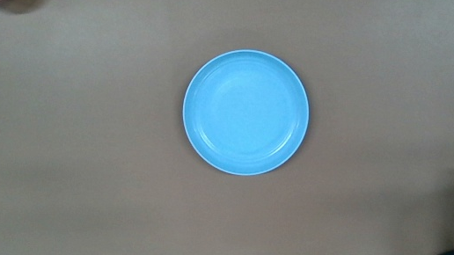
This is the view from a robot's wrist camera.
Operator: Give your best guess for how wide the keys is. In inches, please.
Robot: keys not found
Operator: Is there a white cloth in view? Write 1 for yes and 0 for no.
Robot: 0
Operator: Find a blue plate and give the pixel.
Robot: (245, 112)
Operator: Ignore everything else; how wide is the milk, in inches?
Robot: not in frame
